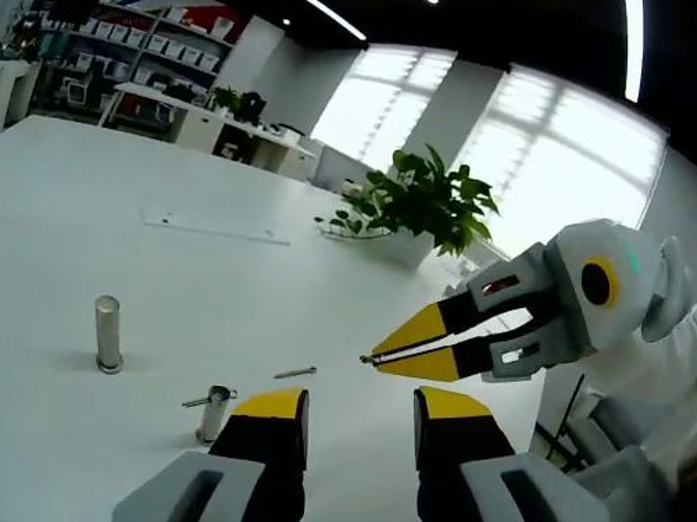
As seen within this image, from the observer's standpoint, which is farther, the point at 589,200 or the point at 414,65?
the point at 414,65

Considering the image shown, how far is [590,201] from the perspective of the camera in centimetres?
177.1

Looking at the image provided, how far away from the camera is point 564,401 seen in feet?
5.350

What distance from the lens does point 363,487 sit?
19.6cm

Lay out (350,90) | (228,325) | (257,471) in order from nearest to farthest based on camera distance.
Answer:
(257,471), (228,325), (350,90)

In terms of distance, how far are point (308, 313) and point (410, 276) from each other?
46.9cm

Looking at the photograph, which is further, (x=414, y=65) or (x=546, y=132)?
(x=414, y=65)

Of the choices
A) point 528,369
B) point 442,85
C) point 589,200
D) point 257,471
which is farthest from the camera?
point 442,85

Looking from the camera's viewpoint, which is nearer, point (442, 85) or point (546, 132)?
point (546, 132)

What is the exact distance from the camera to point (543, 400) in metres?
1.759

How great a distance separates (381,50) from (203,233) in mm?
4521

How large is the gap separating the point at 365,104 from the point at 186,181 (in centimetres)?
364.3

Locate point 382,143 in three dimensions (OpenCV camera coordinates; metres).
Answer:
(0.405, -1.415, 3.327)

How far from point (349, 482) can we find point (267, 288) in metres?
0.282

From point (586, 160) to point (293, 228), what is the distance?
8.437ft

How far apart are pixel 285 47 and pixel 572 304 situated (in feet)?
20.537

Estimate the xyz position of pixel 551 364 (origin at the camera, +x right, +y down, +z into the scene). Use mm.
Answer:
(125, 64, 141)

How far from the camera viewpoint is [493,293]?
163 millimetres

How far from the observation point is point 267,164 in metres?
3.306

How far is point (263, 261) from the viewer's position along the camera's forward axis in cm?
46.6

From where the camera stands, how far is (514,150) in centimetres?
225.4

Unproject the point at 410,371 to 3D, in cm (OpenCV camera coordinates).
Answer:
(3.5, 6.4, 15.8)

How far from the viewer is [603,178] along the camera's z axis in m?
1.691
